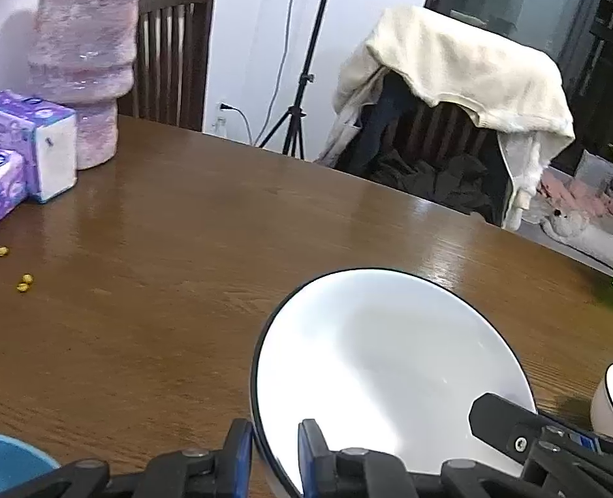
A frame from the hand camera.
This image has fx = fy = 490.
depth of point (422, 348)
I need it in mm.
204 millimeters
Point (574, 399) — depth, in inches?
17.9 inches
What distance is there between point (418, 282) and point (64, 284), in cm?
33.8 centimeters
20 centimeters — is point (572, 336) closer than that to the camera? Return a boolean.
false
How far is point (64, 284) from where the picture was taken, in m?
0.408 meters
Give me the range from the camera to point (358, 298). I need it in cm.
19.7 centimeters
